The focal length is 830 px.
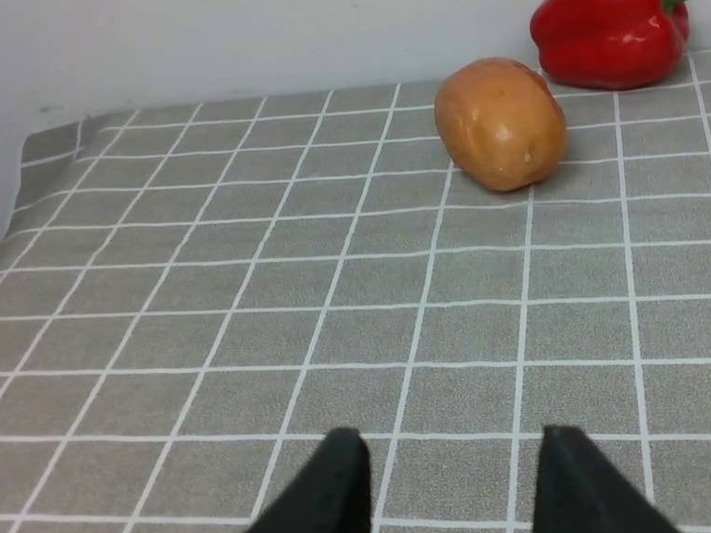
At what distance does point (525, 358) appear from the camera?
1.053 feet

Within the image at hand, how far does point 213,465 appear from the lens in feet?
1.02

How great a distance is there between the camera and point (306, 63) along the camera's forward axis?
53.3 centimetres

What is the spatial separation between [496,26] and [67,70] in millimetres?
272

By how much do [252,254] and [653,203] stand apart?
193 mm

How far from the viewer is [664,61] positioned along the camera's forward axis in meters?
0.45

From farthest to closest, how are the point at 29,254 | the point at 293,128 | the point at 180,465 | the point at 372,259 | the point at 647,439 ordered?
the point at 293,128 → the point at 29,254 → the point at 372,259 → the point at 180,465 → the point at 647,439

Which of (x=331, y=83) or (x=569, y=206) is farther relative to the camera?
(x=331, y=83)

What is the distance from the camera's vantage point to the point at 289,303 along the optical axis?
14.84 inches

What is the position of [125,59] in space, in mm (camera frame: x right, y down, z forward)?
(-143, -130, 544)

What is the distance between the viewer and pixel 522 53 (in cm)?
51.3

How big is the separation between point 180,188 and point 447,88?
0.524 ft

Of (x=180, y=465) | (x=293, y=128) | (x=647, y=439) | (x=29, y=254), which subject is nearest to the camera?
(x=647, y=439)

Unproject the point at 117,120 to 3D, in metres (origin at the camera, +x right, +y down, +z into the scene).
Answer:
(-0.151, -0.093, 0.555)

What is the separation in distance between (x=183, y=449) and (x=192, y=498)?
0.080 ft

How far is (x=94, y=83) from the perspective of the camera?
21.92 inches

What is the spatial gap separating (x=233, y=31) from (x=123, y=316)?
21.4cm

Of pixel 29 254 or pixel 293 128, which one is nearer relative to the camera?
pixel 29 254

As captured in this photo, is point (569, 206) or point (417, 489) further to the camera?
point (569, 206)

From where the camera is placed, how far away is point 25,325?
15.85 inches

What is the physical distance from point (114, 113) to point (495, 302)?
0.32m

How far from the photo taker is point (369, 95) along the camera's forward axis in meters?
0.52

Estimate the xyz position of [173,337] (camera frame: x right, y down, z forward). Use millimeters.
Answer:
(-79, 31, 375)
